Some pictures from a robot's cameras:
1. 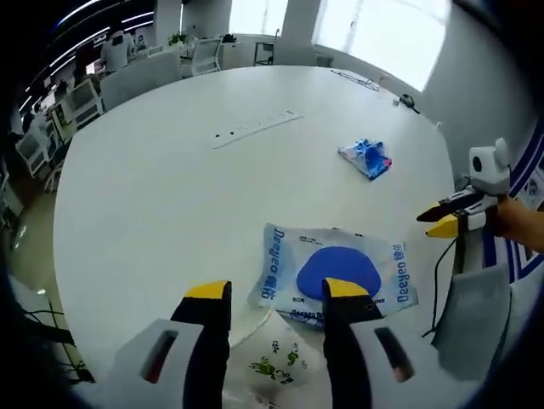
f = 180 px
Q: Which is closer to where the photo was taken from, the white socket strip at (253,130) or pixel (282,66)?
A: the white socket strip at (253,130)
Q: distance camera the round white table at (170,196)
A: approximately 0.253 m
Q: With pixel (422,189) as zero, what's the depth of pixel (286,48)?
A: approximately 0.746 m
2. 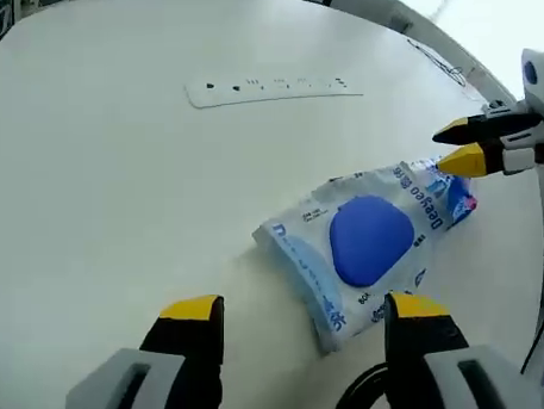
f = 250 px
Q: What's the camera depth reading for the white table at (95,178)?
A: approximately 0.177 m
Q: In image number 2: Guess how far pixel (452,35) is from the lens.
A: approximately 1.468 m
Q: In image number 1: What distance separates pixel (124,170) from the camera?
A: approximately 0.267 m
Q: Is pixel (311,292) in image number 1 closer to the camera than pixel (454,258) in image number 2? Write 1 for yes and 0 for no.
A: 1
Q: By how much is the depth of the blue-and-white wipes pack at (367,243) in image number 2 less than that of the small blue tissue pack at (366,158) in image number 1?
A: 0.158 m
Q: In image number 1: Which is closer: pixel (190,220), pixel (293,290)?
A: pixel (293,290)
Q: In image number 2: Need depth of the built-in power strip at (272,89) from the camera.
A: approximately 0.310 m
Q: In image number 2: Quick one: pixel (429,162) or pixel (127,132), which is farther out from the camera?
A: pixel (429,162)
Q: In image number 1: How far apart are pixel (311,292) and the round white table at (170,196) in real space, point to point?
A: approximately 0.249 m
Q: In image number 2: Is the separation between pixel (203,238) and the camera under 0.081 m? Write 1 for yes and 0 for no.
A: 0
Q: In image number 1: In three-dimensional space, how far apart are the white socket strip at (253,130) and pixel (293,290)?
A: approximately 0.341 m
